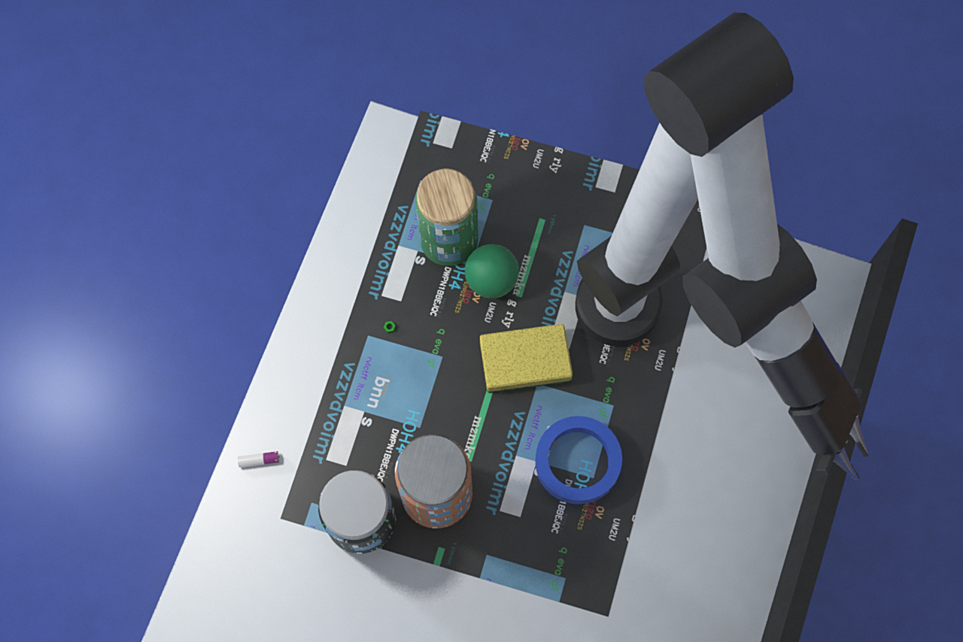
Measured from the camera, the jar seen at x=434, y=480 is 159 centimetres away.
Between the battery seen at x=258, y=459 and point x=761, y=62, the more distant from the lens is the battery seen at x=258, y=459.
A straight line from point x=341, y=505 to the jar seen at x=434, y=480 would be 12 centimetres long.
